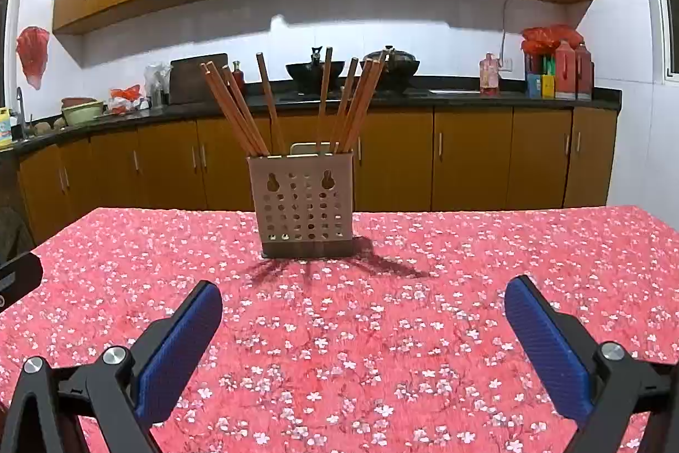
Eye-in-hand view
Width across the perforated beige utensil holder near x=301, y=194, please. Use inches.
about 5.0 inches
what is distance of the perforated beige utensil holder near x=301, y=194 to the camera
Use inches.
about 16.6 inches
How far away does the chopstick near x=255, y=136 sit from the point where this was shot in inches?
about 15.2 inches
